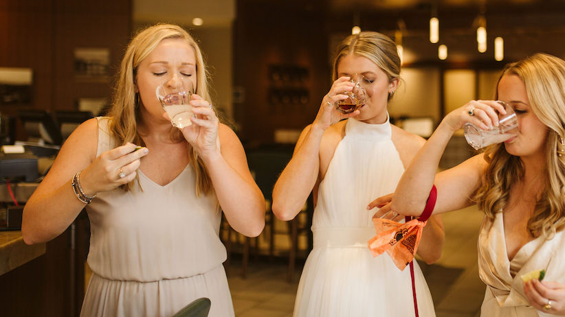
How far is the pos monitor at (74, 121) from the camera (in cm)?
456.6
